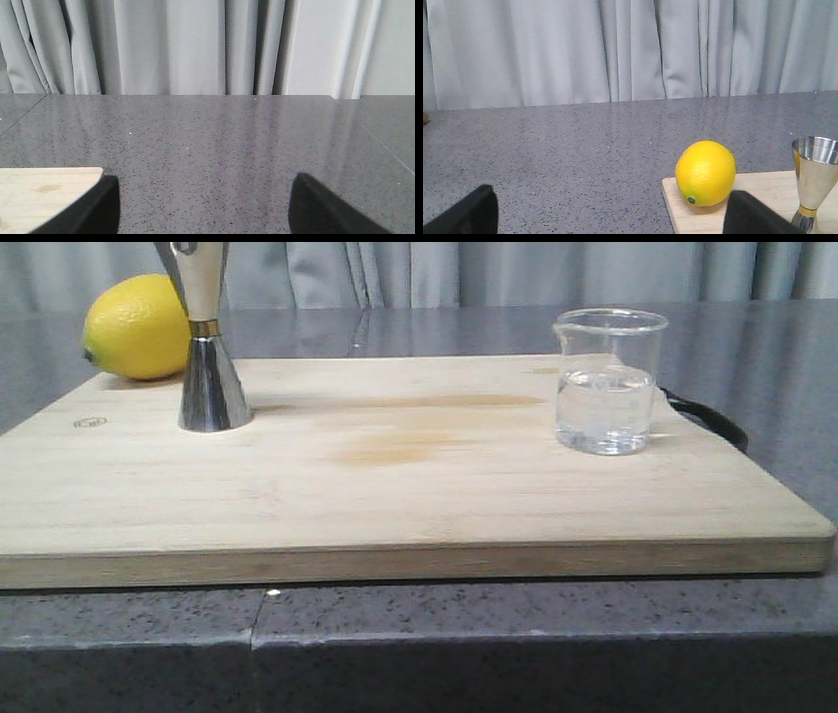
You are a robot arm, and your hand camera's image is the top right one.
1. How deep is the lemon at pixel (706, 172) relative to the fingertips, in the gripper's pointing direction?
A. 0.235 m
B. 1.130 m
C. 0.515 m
A
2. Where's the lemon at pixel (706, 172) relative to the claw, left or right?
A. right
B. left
A
